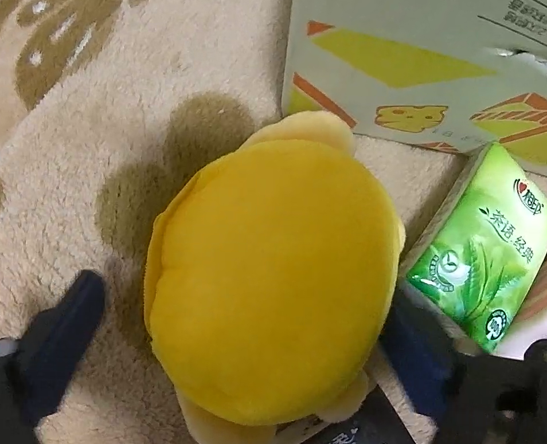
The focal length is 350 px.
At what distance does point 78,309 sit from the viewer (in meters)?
0.09

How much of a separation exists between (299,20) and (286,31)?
0.09m

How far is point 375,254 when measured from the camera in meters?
0.09

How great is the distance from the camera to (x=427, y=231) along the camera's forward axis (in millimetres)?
136

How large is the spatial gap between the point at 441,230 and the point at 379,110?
0.166 feet

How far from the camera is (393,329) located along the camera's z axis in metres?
0.10

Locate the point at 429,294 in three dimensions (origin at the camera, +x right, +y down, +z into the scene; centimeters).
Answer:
(5.5, 2.7, 11.5)

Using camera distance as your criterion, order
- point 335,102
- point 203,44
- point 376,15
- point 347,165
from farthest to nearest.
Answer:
1. point 203,44
2. point 335,102
3. point 347,165
4. point 376,15

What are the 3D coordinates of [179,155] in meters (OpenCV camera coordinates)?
(-0.040, -0.028, 0.145)

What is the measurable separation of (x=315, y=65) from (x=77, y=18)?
0.555 feet

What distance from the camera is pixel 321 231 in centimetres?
9.3

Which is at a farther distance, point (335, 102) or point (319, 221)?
point (335, 102)

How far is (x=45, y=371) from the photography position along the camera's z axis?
67 millimetres

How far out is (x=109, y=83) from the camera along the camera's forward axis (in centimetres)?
14.9

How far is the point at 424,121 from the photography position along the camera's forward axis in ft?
0.42

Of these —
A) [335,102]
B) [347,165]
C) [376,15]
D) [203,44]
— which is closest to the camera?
[376,15]

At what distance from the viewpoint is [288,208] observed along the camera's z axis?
96 millimetres

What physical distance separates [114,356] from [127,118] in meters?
0.10

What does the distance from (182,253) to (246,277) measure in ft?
0.07

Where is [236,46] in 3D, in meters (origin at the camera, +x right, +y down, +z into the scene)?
(-0.017, -0.086, 0.158)

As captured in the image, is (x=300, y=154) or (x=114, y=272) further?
(x=114, y=272)

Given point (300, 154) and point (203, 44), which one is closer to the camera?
point (300, 154)

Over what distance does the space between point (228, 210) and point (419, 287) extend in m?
0.07
